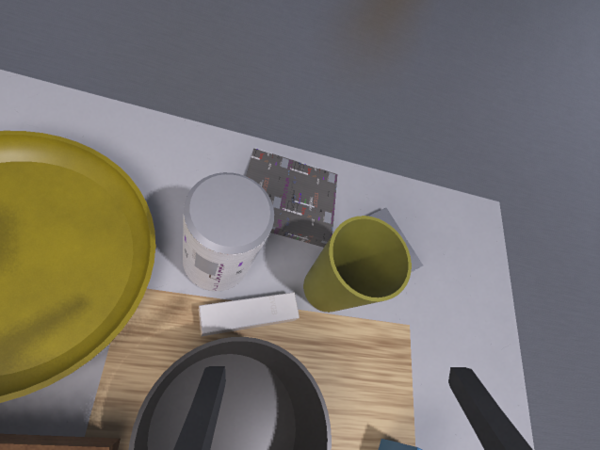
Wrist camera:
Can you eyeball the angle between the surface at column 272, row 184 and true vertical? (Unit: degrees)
roughly 81°

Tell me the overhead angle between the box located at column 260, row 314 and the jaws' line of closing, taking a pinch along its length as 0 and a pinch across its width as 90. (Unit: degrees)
roughly 12°

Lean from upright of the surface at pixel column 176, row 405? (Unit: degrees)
roughly 90°

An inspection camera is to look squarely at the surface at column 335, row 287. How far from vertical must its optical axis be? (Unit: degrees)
roughly 84°

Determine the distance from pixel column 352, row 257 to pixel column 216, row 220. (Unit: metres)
roughly 0.163m

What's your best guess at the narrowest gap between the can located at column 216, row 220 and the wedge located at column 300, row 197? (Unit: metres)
roughly 0.013m

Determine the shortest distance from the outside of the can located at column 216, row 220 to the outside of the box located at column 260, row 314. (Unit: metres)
roughly 0.014m

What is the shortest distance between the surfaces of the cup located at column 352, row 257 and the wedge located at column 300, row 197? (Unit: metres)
roughly 0.018m

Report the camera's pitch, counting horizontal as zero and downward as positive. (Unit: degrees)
roughly 62°

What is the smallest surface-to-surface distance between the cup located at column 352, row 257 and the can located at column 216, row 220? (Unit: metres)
roughly 0.049m

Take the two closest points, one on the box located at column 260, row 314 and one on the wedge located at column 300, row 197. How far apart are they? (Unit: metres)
roughly 0.064m

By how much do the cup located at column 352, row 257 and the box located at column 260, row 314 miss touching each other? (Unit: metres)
roughly 0.014m

